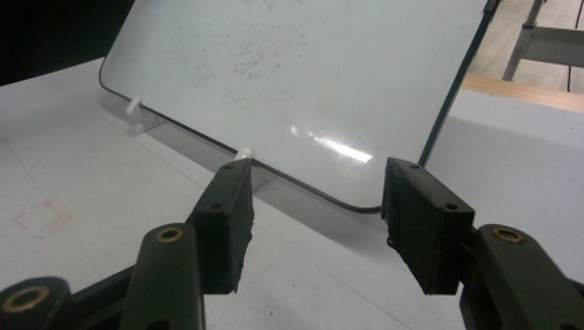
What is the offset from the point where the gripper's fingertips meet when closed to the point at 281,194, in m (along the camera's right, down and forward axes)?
(-0.017, 0.017, 0.126)

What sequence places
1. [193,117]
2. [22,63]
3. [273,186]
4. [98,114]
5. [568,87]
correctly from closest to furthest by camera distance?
[273,186]
[193,117]
[98,114]
[22,63]
[568,87]

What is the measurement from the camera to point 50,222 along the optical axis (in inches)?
9.16

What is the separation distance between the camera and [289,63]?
0.233 m

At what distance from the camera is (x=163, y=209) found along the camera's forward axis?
23.5 centimetres

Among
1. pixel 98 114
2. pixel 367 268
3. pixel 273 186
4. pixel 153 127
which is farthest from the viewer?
pixel 98 114

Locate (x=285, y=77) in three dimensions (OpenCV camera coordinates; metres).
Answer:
(-0.004, -0.067, 0.231)

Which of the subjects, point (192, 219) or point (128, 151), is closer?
point (192, 219)

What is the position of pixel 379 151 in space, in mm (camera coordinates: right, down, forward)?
(54, -8, 183)

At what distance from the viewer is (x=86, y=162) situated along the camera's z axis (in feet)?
0.958

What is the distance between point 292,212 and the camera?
0.223 m

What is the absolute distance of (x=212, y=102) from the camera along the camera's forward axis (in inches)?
10.35

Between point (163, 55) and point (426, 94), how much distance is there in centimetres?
26.9

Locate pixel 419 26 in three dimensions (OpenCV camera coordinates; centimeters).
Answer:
(8.2, -8.8, 19.0)

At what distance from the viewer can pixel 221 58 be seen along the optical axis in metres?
0.273

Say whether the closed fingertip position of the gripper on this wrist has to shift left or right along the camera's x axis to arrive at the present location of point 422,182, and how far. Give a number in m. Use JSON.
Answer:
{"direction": "right", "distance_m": 0.028}

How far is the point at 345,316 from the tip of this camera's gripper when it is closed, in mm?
92

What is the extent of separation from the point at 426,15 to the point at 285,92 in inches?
4.17

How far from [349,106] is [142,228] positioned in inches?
6.83

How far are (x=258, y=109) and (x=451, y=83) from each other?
0.134 meters

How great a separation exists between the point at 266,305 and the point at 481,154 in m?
0.219

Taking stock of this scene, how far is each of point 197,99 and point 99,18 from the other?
427 mm

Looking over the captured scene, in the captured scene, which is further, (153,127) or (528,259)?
(153,127)

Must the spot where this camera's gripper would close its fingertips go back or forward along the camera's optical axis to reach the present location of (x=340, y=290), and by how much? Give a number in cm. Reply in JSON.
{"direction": "forward", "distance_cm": 6.0}

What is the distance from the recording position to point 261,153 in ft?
0.732

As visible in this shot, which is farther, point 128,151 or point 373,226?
point 128,151

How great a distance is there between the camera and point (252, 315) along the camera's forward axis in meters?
0.166
